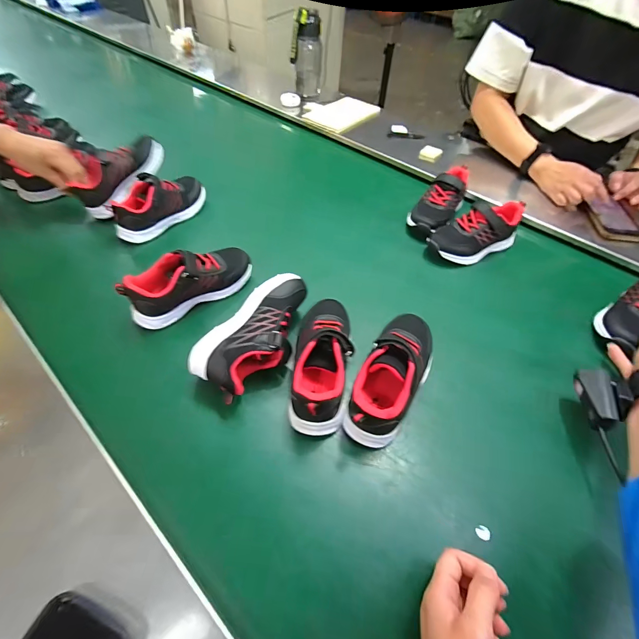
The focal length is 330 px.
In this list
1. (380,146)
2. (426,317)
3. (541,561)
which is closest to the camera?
(541,561)

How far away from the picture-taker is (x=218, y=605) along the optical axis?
292 mm

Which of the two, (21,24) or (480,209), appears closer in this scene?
(480,209)

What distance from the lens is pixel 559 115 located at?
72.1cm

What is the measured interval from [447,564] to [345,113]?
999 mm

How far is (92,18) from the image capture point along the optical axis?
1.558 metres

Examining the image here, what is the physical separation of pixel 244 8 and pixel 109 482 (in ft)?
8.133

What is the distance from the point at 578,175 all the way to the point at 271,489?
2.560 feet

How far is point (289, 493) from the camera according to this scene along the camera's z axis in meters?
0.364

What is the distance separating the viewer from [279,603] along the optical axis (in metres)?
0.302

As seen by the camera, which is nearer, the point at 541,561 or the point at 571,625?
the point at 571,625

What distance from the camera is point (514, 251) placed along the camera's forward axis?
623mm

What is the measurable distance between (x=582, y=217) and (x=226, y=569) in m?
0.870

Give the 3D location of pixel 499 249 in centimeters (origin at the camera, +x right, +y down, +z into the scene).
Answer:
(33.5, -13.0, 61.2)

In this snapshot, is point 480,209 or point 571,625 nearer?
point 571,625

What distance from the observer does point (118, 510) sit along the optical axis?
325 millimetres

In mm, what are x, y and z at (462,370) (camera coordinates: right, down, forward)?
(205, 73, 472)

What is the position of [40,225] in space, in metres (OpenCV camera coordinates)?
(-0.539, -0.182, 0.632)

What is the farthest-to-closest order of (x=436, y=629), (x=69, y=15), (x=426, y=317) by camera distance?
(x=69, y=15) → (x=426, y=317) → (x=436, y=629)

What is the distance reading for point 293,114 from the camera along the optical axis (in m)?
0.936

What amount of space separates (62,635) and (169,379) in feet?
0.857

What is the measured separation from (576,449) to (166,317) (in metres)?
0.562

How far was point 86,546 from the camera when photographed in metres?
0.304
